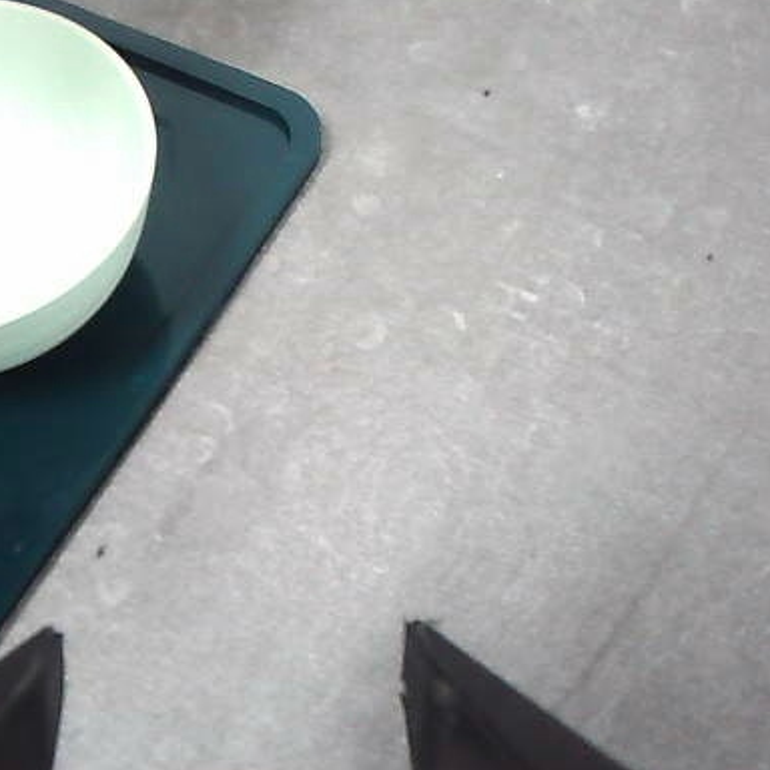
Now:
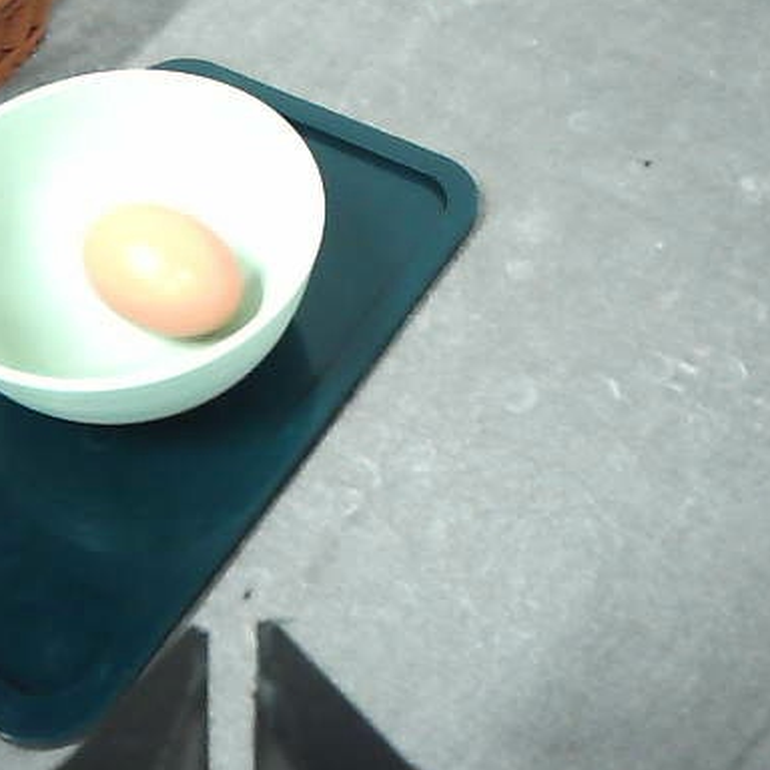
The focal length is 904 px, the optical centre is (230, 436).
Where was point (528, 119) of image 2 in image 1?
[369, 49]
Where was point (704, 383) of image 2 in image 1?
[545, 311]
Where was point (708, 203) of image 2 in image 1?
[545, 131]
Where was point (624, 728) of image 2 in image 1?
[477, 653]
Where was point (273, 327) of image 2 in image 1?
[111, 268]
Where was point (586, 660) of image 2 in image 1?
[439, 590]
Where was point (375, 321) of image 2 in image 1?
[222, 262]
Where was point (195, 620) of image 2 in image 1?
[46, 582]
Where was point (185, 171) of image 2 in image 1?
[10, 107]
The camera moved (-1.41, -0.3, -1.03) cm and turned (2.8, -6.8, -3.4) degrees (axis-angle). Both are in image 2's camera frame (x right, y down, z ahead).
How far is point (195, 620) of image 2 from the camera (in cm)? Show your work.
Same point in image 1: (46, 582)
Lens distortion: small
Without the rotation = (46, 582) rotated by (-2.8, 6.8, 3.4) degrees = (145, 617)
Parallax in x = 145 - 195 = -50 px
Pixels from centre = 145 - 230 = -85 px
Depth = (focal length × move right - pixels from centre × move ahead) / parallax = (904 × (-1.41) - (-85) × (-1.03)) / (-50) = (-1274.64 - 87.55) / (-50) = -1362.19 / (-50) = 27.2 cm
